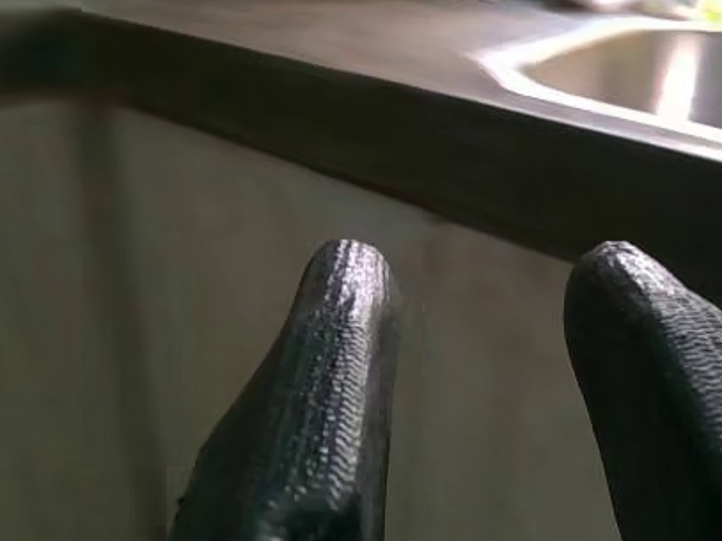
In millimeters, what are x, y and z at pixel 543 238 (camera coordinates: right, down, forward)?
(118, -20, 454)

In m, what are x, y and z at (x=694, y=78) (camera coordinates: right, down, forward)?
(0.387, -0.221, 0.789)

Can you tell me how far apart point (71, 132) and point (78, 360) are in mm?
274

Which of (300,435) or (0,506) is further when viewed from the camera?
(0,506)

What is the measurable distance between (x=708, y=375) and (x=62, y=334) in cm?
89.3

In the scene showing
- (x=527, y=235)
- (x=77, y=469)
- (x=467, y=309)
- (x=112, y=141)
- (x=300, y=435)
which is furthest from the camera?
(x=77, y=469)

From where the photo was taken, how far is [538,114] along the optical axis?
0.424 m

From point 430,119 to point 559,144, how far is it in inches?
3.68

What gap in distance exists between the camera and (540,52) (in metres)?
0.596

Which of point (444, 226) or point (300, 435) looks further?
point (444, 226)

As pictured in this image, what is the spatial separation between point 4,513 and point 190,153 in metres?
0.497

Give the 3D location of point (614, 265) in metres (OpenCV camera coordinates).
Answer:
(0.033, -0.001, 0.091)

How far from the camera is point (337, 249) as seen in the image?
9.9 centimetres

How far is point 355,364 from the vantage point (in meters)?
0.072

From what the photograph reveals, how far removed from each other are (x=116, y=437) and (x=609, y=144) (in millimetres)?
795

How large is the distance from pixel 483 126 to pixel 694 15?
51.0cm

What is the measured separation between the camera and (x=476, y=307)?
533 millimetres

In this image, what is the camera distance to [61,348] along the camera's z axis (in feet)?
2.886

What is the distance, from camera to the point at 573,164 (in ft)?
1.356

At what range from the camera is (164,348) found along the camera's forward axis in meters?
0.888

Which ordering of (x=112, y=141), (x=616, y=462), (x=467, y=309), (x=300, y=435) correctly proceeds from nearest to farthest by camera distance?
(x=300, y=435) < (x=616, y=462) < (x=467, y=309) < (x=112, y=141)

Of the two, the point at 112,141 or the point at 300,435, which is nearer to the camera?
the point at 300,435

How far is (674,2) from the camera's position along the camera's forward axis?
790 millimetres
